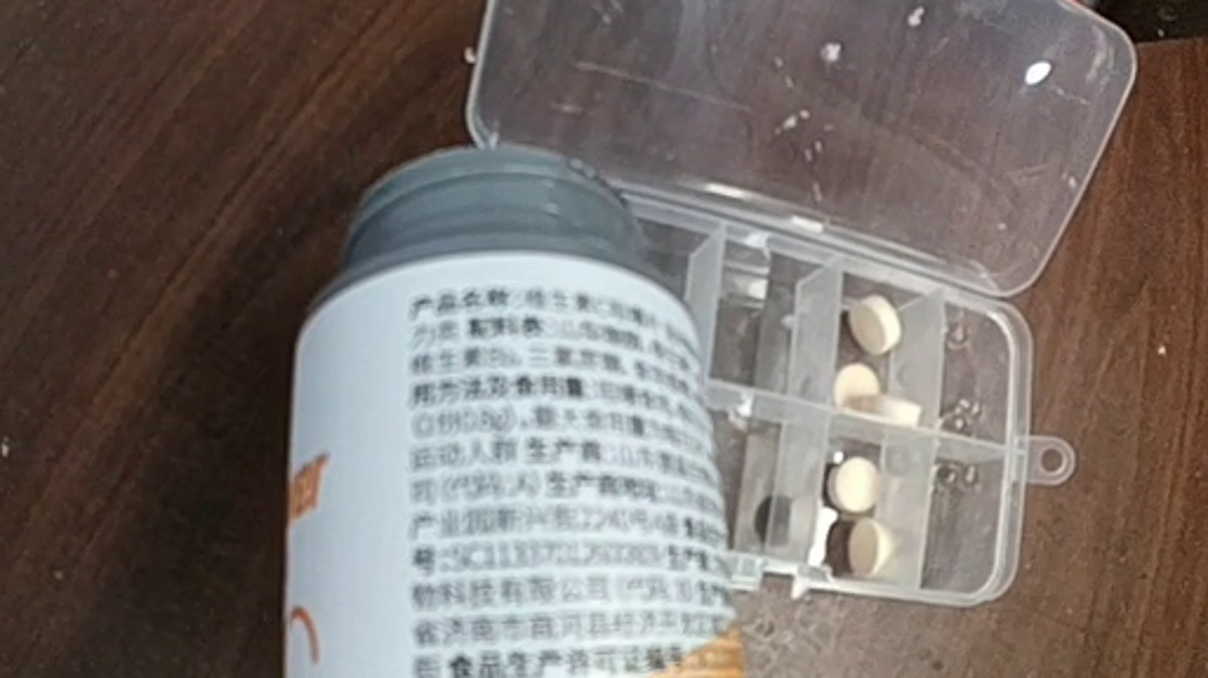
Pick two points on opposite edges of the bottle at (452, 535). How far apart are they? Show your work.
Real size ≈ 4.5 cm
Endpoints: (288, 535), (724, 535)
Size in the image = 724 - 288 = 436 px
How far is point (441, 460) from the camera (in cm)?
7.2
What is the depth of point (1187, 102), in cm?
19.8
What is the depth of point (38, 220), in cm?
14.9
